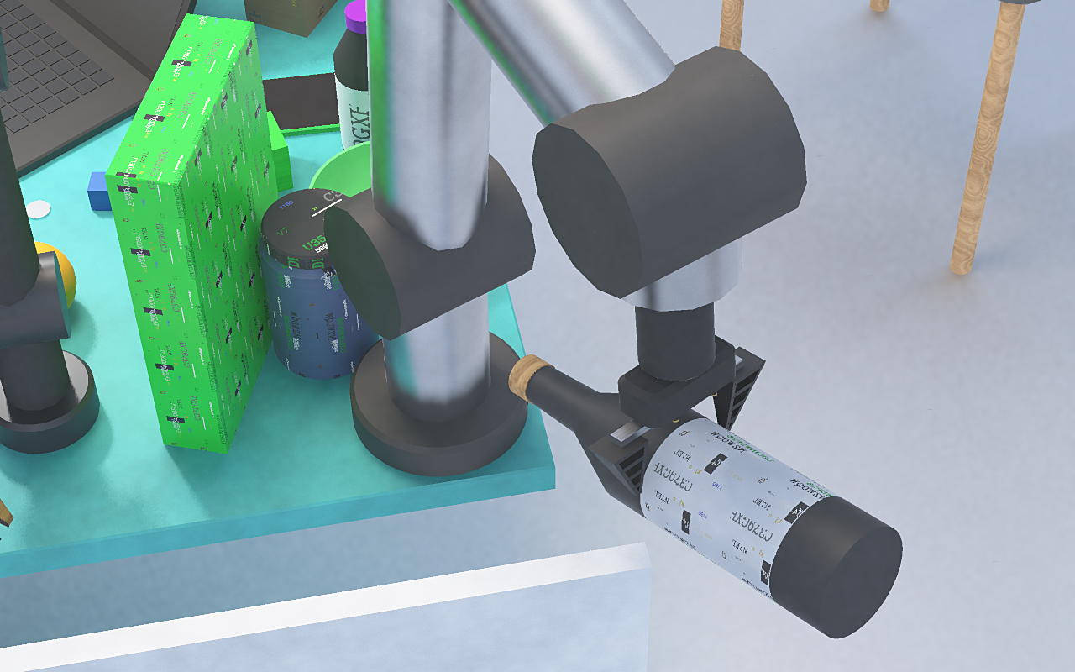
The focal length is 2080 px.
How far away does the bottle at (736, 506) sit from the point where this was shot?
1.27 m

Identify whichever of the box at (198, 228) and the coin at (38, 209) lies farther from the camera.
the coin

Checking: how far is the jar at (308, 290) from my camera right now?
1.62 m

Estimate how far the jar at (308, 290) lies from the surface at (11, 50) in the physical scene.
0.53 m

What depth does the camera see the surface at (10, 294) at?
1.55 m

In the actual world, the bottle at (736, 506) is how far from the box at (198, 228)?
0.47 m

